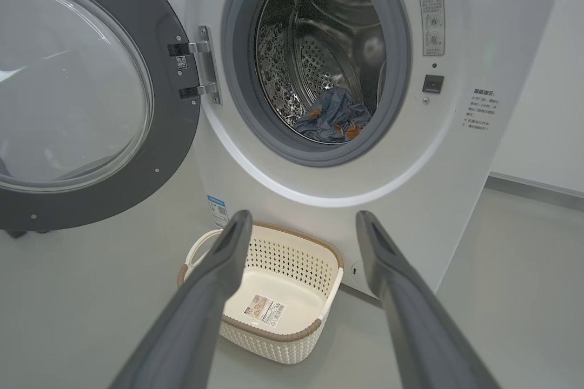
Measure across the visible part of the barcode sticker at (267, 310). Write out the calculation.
Physical span ≈ 7.3 cm
Edges: (250, 302), (280, 316)
Span in the image = √((280 − 250)² + (316 − 302)²) = 33 px
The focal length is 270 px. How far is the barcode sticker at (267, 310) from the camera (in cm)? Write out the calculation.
Distance from the camera = focal length × physical span / span in the image = 270 × 7.3 / 33 = 59.7 cm
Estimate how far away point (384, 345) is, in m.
0.505
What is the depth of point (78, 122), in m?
0.382
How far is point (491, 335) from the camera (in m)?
0.510
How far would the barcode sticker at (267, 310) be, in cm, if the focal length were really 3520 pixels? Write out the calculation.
Distance from the camera = focal length × physical span / span in the image = 3520 × 7.3 / 33 = 778.7 cm
